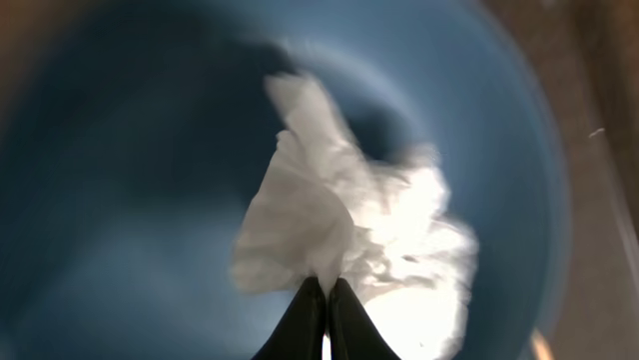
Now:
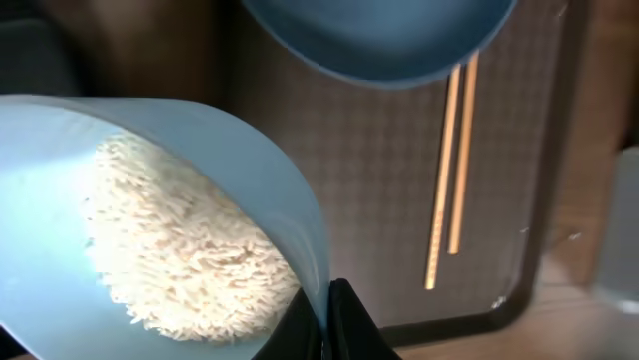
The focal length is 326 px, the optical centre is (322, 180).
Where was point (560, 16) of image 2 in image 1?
[594, 140]
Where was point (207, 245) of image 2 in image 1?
out of view
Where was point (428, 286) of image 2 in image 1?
out of view
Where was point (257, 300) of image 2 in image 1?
out of view
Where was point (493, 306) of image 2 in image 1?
out of view
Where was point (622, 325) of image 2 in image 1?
out of view
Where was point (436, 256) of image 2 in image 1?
out of view
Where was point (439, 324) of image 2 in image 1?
out of view
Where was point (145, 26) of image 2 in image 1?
out of view
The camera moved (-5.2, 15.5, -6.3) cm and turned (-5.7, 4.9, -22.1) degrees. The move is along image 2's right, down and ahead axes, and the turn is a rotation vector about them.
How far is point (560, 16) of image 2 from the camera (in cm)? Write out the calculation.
Same point in image 1: (594, 140)
Lens distortion: small
With the camera's turn undone = (594, 140) rotated by (5.7, -4.9, 22.1) degrees = (552, 205)
Parallax in y = 205 − 16 = 189 px
Pixels from centre = 205 − 180 = 25 px
Depth = (focal length × move down − pixels from centre × move ahead) / parallax = (326 × 15.5 − 25 × (-6.3)) / 189 = (5053 − (-157.5)) / 189 = 5210.5 / 189 = 27.6 cm
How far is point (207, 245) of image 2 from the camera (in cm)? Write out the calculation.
Same point in image 1: out of view, so can't triangulate
Depth by eye ≈ 10.5 cm
